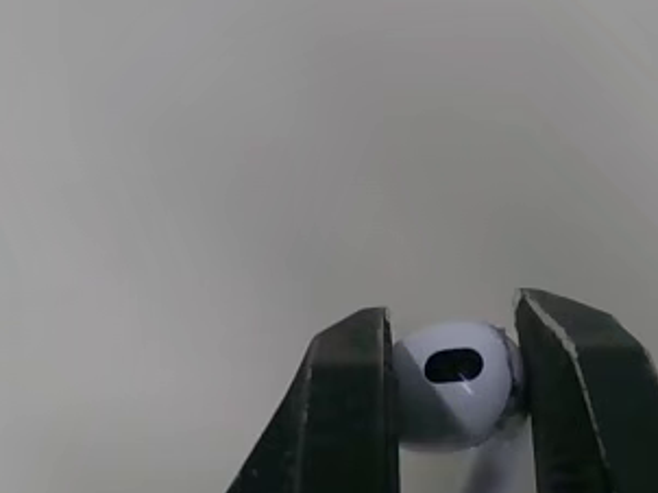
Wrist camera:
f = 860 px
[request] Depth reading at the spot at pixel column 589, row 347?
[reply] 76 mm
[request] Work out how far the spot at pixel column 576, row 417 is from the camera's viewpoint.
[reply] 73 mm
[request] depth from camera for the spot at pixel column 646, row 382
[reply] 72 mm
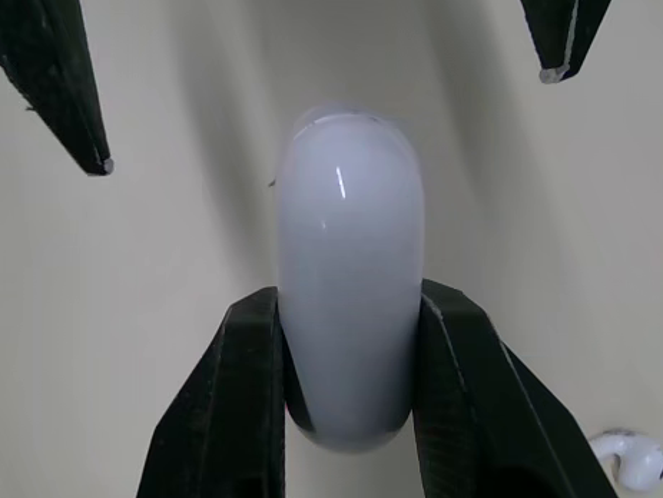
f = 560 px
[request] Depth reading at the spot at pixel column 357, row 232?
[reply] 72 mm
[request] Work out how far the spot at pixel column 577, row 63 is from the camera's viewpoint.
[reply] 95 mm
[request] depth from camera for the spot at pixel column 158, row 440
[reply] 64 mm
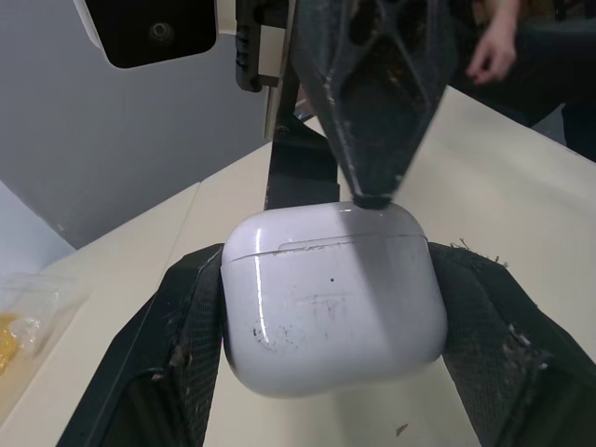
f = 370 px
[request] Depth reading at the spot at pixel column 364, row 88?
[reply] 61 mm
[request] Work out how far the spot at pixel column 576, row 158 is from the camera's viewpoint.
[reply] 249 mm
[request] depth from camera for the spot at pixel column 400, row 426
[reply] 156 mm
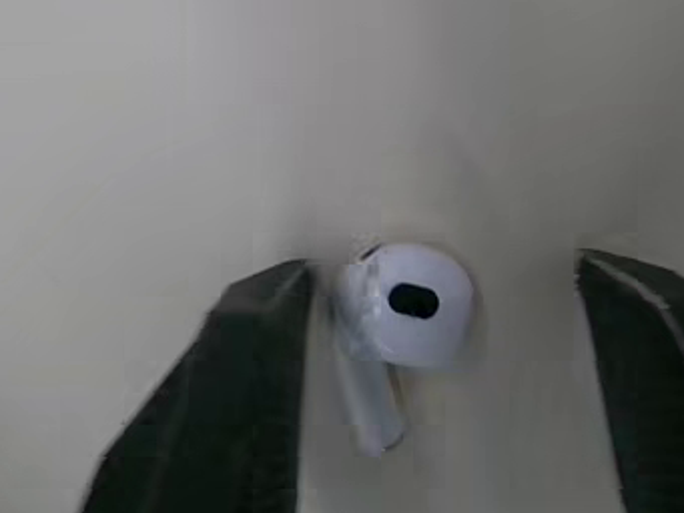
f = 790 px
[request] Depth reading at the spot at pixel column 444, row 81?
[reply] 92 mm
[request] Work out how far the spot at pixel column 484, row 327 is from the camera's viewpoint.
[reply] 104 mm
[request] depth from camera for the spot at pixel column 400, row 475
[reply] 114 mm
